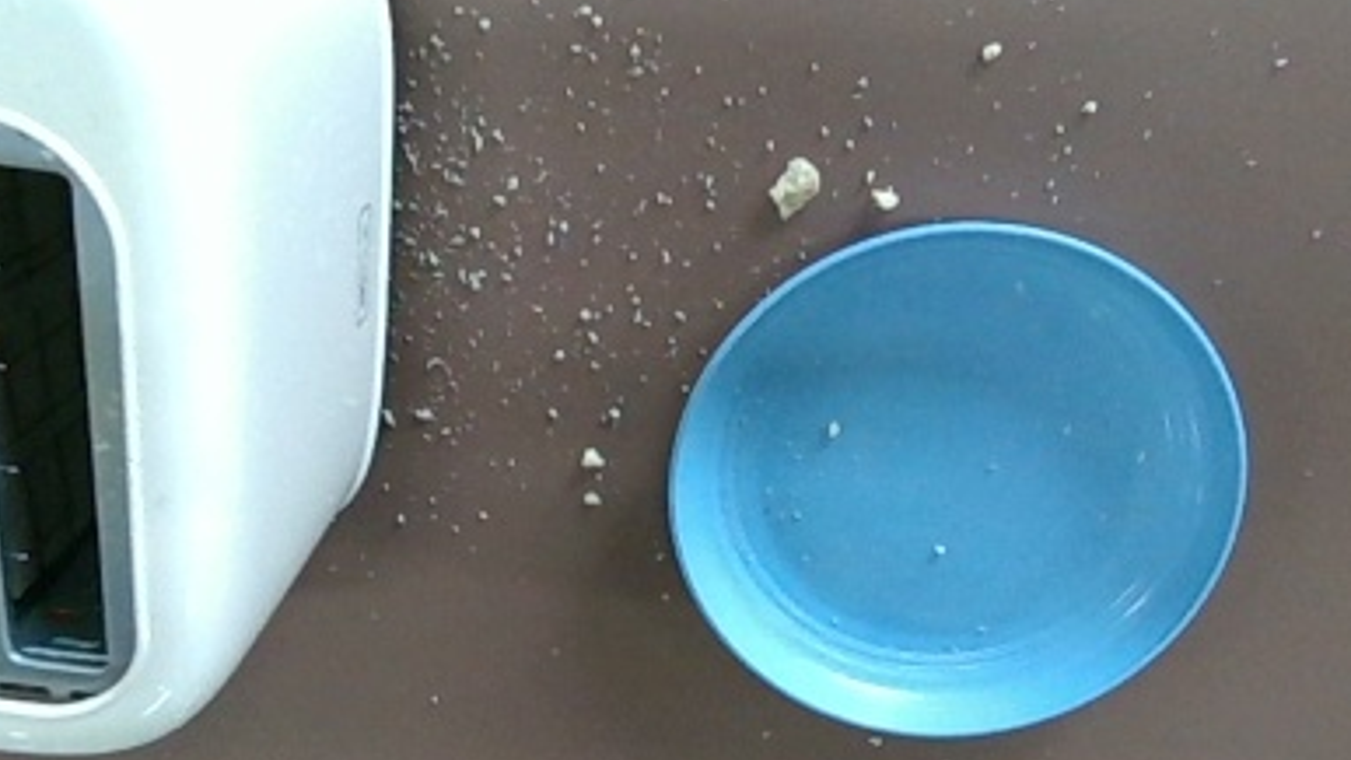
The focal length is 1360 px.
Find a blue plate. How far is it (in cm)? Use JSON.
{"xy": [964, 450], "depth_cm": 47.9}
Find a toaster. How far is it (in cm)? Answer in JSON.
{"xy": [99, 26], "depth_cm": 27.3}
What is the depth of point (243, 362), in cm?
32.3
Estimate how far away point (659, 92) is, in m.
0.434
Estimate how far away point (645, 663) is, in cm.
52.9
